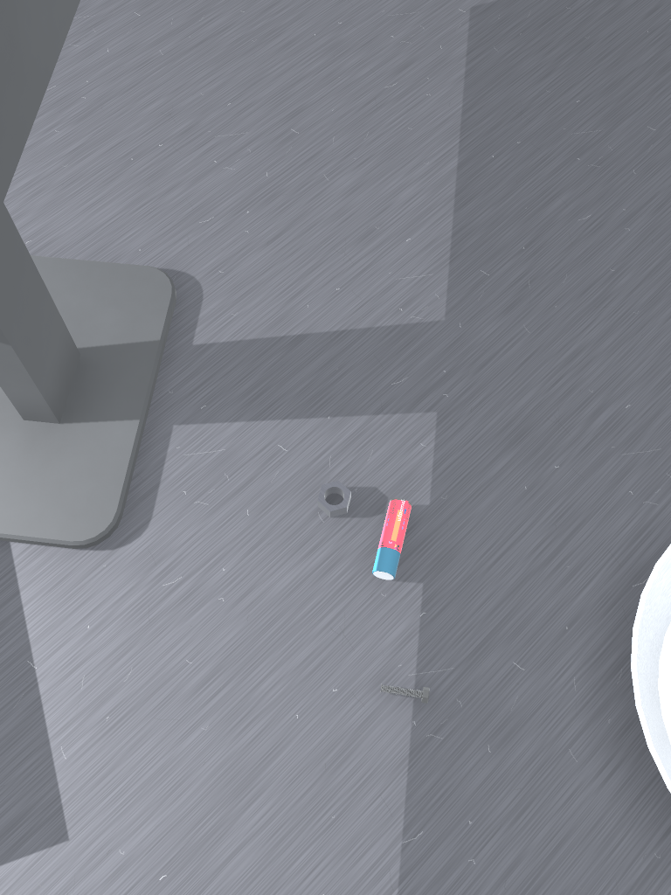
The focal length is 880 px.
Operator: What depth would a depth sensor at the camera report for point 53,478? A rough figure will do.
Robot: Approx. 57 cm
Operator: i need the depth for point 75,429
A rough figure will do.
Robot: Approx. 58 cm
Operator: Looking at this photo, what's the depth of the bolt @ 409,692? A rough figure will do.
Robot: Approx. 51 cm
Operator: Need to know if the nut @ 331,489 is further from the camera than point 431,890.
Robot: Yes
Operator: What distance is there between the battery @ 391,538 and the bolt @ 409,692? A rough figure will do.
Robot: Approx. 9 cm
Operator: depth of the battery @ 391,538
A rough figure will do.
Robot: Approx. 54 cm
Operator: I want to know how far point 130,408 is from the camera. A rough figure will do.
Robot: Approx. 59 cm
Operator: What's the spatial distance between point 130,408 and the nut @ 331,489? A rough figure will do.
Robot: Approx. 15 cm
